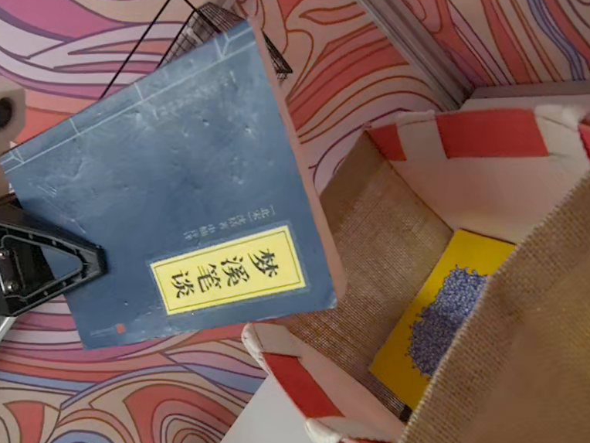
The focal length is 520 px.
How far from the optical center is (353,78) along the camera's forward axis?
0.85 m

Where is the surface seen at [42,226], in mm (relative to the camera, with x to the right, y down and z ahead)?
(-160, 3, 313)

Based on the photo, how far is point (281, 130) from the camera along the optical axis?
255 millimetres

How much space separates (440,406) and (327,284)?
80 mm

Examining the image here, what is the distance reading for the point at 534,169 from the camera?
339 mm

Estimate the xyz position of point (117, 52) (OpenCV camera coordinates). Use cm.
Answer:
(-24.7, -21.3, 70.8)

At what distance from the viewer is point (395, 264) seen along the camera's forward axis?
0.48m

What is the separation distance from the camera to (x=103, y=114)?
0.930ft

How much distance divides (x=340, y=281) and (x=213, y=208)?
7.8 centimetres

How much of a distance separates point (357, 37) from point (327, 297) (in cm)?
64.1

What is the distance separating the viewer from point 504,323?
0.786 ft

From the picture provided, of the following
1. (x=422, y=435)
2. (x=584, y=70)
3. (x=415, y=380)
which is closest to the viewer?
(x=422, y=435)

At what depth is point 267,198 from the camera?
0.885 feet

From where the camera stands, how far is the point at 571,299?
0.815 feet

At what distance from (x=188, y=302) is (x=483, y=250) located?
27.0 centimetres

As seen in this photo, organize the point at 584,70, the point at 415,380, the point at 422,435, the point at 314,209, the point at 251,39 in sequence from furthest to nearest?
the point at 584,70
the point at 415,380
the point at 314,209
the point at 251,39
the point at 422,435

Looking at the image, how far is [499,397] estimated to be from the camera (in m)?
0.24

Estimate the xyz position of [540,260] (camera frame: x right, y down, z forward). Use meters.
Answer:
(0.106, 0.017, 0.241)

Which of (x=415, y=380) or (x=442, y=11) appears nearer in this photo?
(x=415, y=380)

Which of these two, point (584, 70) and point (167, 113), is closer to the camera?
point (167, 113)

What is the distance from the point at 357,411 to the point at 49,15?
0.63 metres

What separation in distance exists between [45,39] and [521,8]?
606mm

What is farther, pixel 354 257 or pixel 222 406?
pixel 222 406
